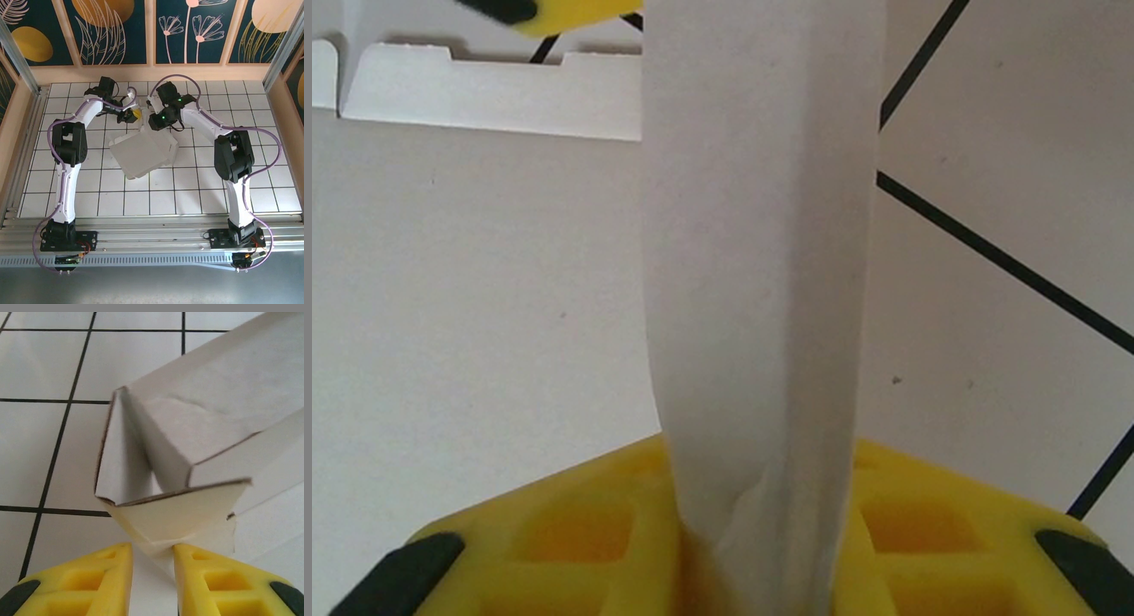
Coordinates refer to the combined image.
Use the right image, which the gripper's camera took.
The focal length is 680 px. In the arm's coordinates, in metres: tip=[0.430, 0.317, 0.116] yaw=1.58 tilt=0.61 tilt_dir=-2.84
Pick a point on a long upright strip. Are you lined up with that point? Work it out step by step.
Long upright strip: at (763, 140)
Where the gripper would land if it went straight down: (743, 463)
Gap right in the image: about 0.010 m
Gap up in the image: about 0.037 m
Image right, in the arm's axes = (cos(yaw), sin(yaw)) = (cos(1.58), sin(1.58)) = (-0.009, 1.000)
Image up, in the arm's axes = (-sin(yaw), cos(yaw)) = (-1.000, -0.009)
Move = gap right * image right + gap up * image up = 0.010 * (-0.009, 1.000) + 0.037 * (-1.000, -0.009) = (-0.037, 0.010) m
New position = tip + move = (0.430, 0.317) + (-0.037, 0.010) = (0.393, 0.327) m
Length of the move = sqrt((-0.037)^2 + 0.010^2) = 0.038 m
Lined up (within 0.02 m)? 0.038 >= 0.02, so no
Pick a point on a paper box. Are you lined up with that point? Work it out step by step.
Paper box: at (437, 309)
Where the gripper would land if it went straight down: (743, 463)
Gap right in the image: about -0.120 m
Gap up in the image: about 0.020 m
Image right, in the arm's axes = (cos(yaw), sin(yaw)) = (cos(1.58), sin(1.58)) = (-0.009, 1.000)
Image up, in the arm's axes = (-sin(yaw), cos(yaw)) = (-1.000, -0.009)
Move = gap right * image right + gap up * image up = -0.120 * (-0.009, 1.000) + 0.020 * (-1.000, -0.009) = (-0.019, -0.120) m
New position = tip + move = (0.430, 0.317) + (-0.019, -0.120) = (0.411, 0.197) m
Length of the move = sqrt((-0.019)^2 + (-0.120)^2) = 0.121 m
Lined up (within 0.02 m)? 0.121 >= 0.02, so no
